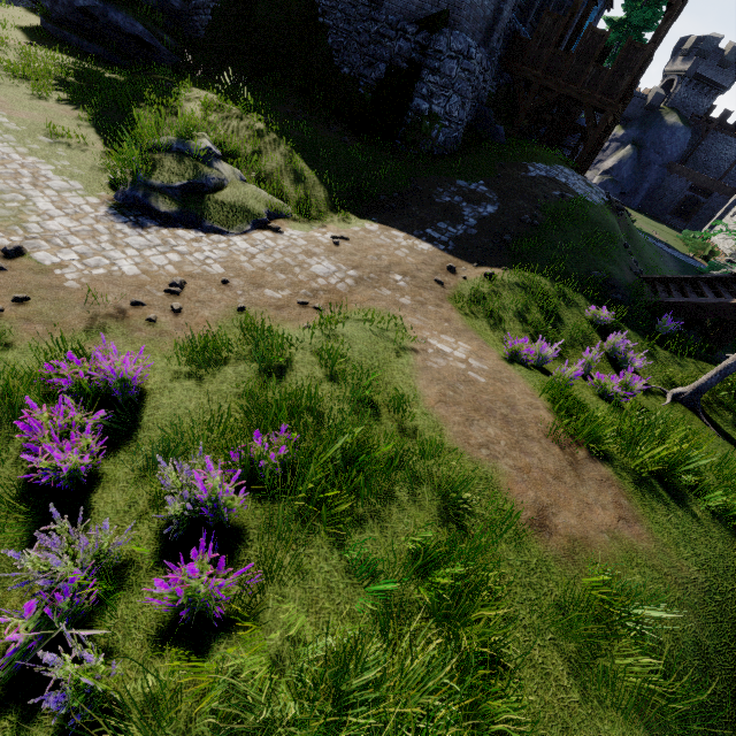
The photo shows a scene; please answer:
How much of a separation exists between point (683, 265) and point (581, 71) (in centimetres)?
1692

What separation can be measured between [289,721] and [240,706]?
39 cm

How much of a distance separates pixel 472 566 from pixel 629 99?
28600 mm

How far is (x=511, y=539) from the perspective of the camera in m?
4.10

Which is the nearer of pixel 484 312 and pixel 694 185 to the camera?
pixel 484 312

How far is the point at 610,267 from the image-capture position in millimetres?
12094

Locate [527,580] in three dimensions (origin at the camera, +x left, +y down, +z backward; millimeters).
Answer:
(-1644, 2190, -3799)

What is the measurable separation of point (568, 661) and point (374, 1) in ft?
70.3

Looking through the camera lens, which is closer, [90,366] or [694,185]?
[90,366]

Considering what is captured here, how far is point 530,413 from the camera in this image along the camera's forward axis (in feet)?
19.7

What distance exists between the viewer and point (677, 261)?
26.6m

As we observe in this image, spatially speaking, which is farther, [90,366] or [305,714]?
[90,366]

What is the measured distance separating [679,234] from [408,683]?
5558cm

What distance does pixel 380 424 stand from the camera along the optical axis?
507 centimetres

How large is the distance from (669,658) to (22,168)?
46.7ft

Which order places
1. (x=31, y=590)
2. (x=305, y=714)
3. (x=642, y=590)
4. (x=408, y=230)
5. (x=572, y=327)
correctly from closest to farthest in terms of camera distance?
1. (x=305, y=714)
2. (x=31, y=590)
3. (x=642, y=590)
4. (x=572, y=327)
5. (x=408, y=230)

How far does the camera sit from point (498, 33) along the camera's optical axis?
1658cm

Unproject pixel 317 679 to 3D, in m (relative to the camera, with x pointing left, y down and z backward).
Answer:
(0.32, 1.98, -2.34)

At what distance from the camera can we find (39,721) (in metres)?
2.29

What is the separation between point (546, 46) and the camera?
17906mm

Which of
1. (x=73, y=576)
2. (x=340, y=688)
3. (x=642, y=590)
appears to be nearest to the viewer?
(x=340, y=688)

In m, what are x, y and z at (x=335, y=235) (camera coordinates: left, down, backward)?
(0.94, -3.81, -10.55)

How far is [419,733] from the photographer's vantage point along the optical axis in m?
2.34
